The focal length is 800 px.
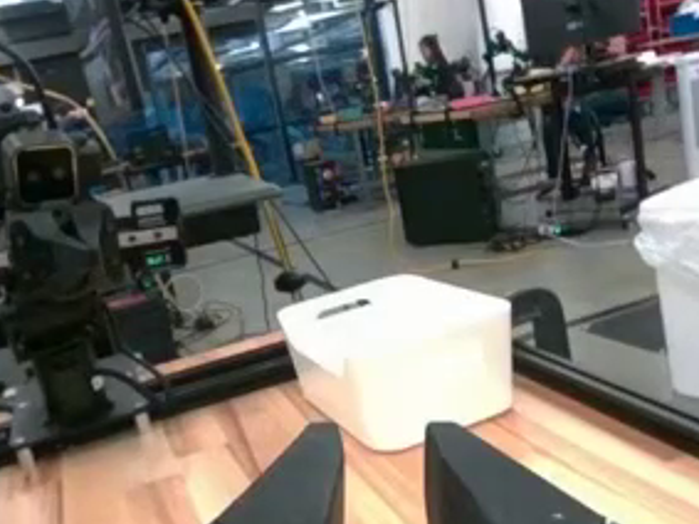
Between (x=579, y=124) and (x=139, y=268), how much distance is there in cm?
453.5

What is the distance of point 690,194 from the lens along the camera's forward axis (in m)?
2.49

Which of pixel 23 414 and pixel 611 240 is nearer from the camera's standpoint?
pixel 23 414

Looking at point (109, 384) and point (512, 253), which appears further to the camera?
point (512, 253)

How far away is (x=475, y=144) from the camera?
491.6 cm

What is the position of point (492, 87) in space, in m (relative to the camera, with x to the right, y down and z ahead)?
(0.877, -1.063, 5.032)

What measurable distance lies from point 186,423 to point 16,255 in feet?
0.83

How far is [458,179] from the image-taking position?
460.1cm

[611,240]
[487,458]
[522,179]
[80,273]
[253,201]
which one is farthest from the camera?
[522,179]

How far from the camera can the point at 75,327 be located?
71.1cm

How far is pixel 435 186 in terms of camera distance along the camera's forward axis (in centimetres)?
464.8

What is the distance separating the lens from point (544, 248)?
4.55m

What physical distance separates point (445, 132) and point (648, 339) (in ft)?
7.90

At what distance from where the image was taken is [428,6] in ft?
16.96

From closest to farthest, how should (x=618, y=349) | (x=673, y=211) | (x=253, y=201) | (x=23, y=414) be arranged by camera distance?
(x=23, y=414), (x=253, y=201), (x=673, y=211), (x=618, y=349)

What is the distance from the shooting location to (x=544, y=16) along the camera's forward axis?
173.13 inches

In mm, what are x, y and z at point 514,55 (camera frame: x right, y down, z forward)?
(960, -1194, 4778)

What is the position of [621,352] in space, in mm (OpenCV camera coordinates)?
(964, 324, 2862)

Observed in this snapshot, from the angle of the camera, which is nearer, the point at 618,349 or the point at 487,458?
the point at 487,458

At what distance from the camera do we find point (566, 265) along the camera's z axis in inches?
162.57

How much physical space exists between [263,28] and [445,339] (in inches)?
185.23

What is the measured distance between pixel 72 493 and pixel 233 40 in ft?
15.48

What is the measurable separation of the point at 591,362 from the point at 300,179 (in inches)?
113.91
